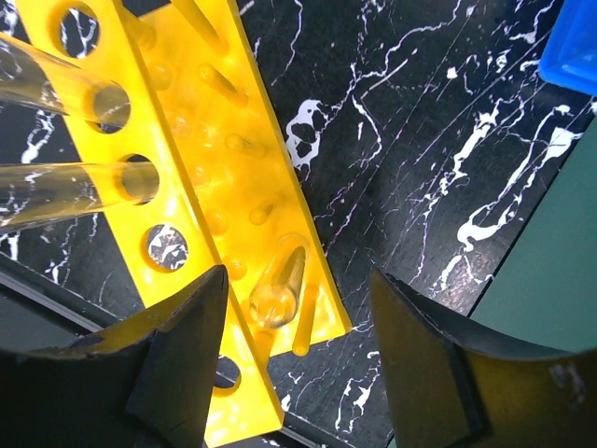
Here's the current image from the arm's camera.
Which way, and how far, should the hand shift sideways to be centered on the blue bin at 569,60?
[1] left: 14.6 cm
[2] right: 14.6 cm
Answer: 2
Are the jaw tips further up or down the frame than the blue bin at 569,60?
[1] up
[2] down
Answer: 2
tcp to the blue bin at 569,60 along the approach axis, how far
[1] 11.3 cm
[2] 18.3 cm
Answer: 1
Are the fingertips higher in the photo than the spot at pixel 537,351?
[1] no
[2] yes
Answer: 2
